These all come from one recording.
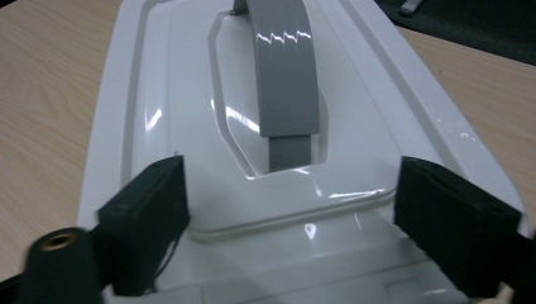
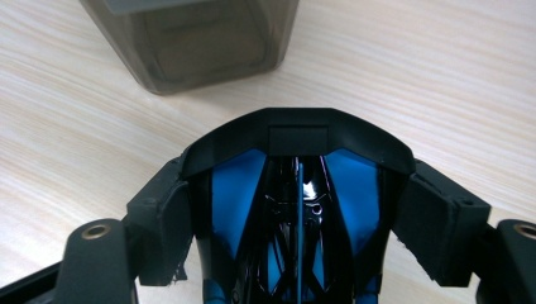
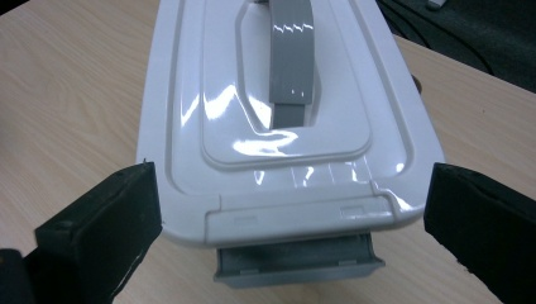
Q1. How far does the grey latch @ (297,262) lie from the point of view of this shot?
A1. Roughly 14.9 cm

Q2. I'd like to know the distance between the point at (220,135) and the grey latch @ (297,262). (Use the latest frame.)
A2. Roughly 8.2 cm

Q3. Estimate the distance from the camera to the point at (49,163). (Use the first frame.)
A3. Roughly 28.2 cm

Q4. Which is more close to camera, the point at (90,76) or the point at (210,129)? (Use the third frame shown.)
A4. The point at (210,129)

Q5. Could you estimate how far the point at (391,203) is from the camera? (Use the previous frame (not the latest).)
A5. Roughly 8.0 cm

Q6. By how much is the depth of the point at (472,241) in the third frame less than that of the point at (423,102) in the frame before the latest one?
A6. 15.3 cm

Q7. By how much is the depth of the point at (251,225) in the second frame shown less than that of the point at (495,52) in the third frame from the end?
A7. 115.8 cm

